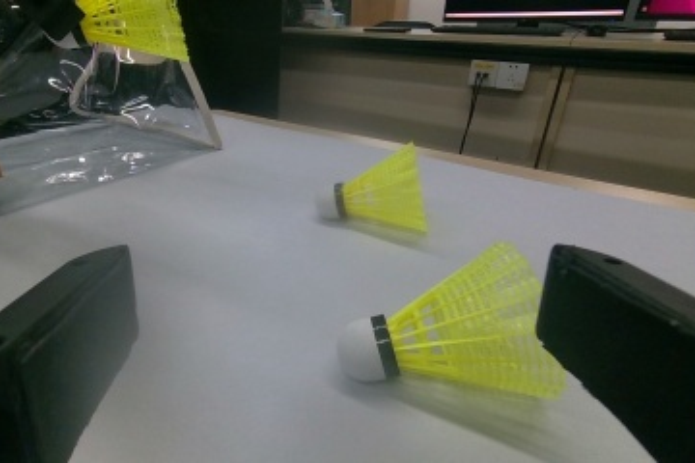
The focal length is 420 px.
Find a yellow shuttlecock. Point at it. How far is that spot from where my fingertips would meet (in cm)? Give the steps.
Where the fingertips would meet: at (331, 255), depth ≈ 11.2 cm
Yellow shuttlecock: at (377, 197), depth ≈ 29.4 cm
Ahead = object depth - fingertip depth = 29.4 - 11.2 = 18.2 cm
Right of the fingertips ≈ 4.6 cm
Down from the fingertips ≈ -3.0 cm
Total distance = √(ahead² + right² + down²) = √(18.2² + 4.6² + (-3.0)²) = 19.0 cm
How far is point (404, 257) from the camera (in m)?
0.275
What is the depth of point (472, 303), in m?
0.162
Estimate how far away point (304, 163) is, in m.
0.441
